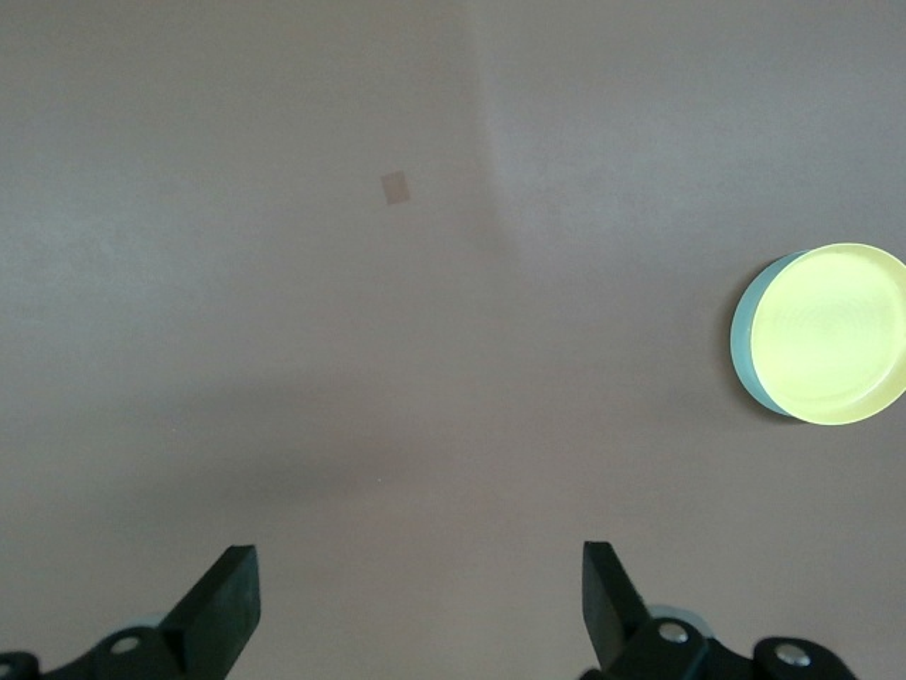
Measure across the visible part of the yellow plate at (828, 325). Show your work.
Physical span ≈ 18.7 cm
Edges: (828, 245), (828, 424)
Span in the image = 424 - 245 = 179 px
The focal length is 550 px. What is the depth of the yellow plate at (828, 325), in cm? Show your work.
Depth = focal length × physical span / span in the image = 550 × 18.7 / 179 = 57.5 cm
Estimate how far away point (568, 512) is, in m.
0.60
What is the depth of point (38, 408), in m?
0.57
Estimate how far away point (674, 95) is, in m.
0.55
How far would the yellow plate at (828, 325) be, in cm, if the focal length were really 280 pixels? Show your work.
Depth = focal length × physical span / span in the image = 280 × 18.7 / 179 = 29.3 cm
